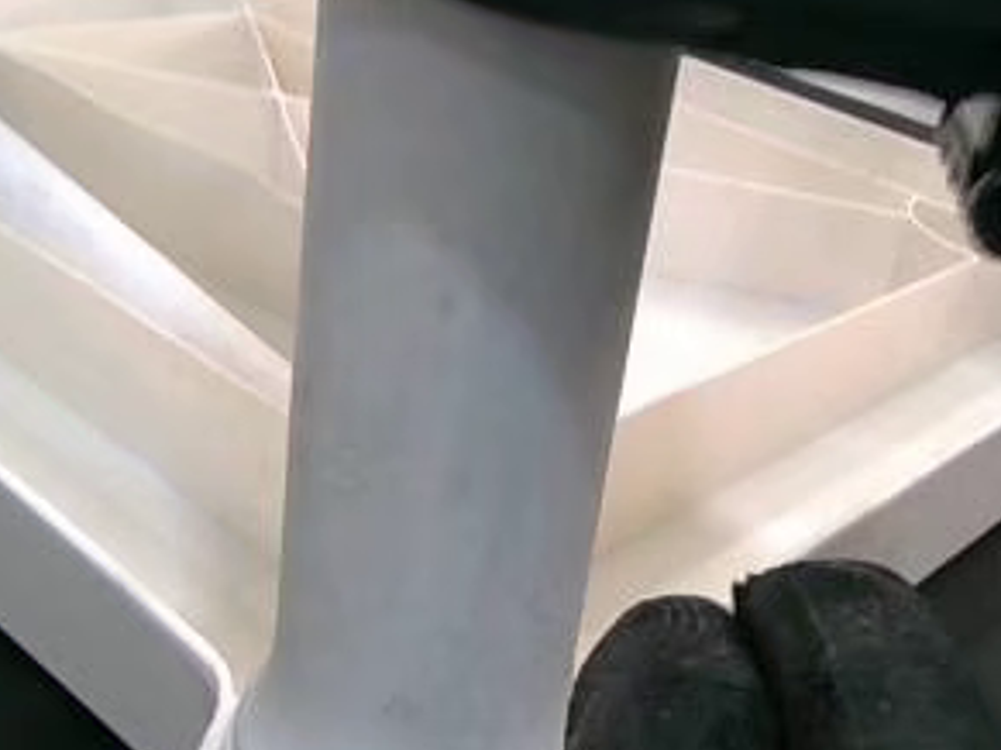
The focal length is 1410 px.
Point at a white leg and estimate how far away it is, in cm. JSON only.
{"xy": [486, 146], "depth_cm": 10.8}
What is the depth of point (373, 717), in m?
0.140
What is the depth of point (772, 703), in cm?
7.8
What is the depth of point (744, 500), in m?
0.301
